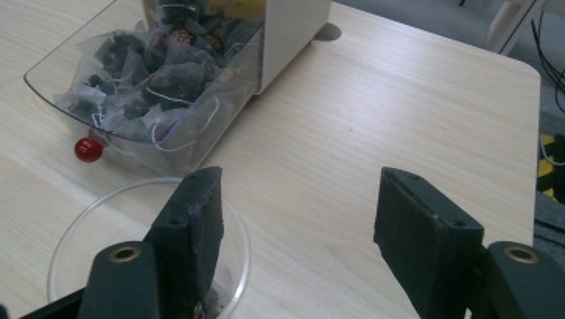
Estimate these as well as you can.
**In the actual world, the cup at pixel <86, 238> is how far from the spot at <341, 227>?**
17.5cm

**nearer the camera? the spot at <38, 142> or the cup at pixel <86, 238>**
The cup at pixel <86, 238>

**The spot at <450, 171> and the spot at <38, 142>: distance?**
34.0cm

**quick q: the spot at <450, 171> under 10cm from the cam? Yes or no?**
No

